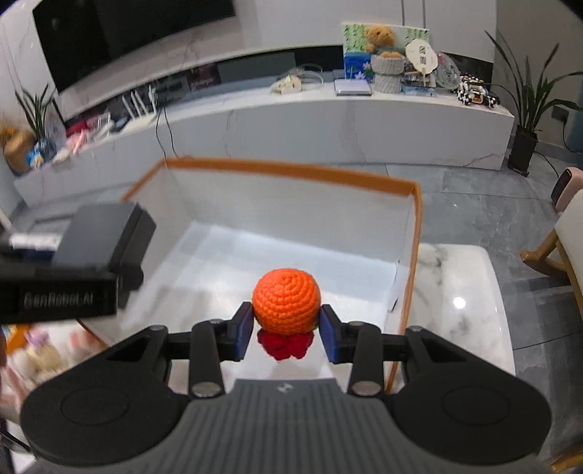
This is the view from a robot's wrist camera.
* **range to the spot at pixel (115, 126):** 129.5cm.
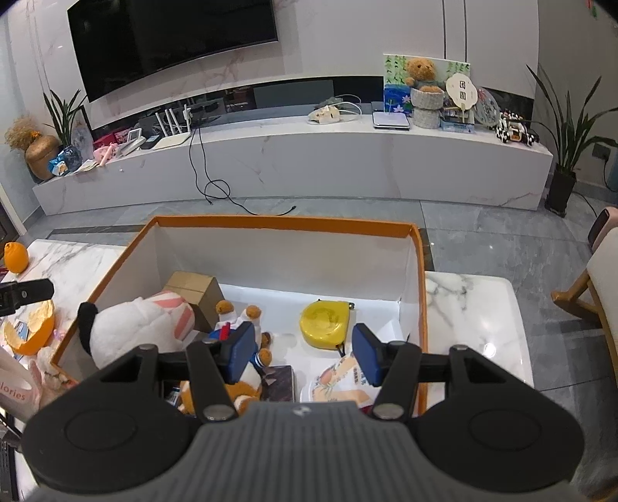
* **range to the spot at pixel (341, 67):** 111.0cm.
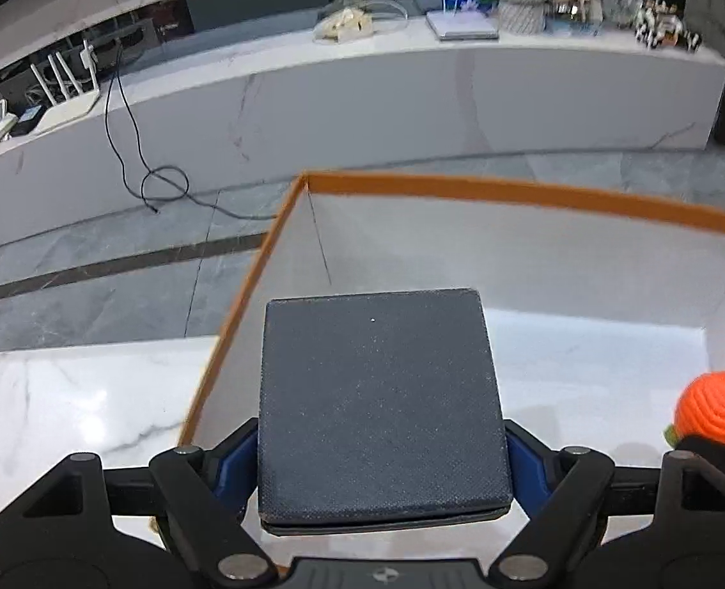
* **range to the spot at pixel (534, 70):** 98.9cm.
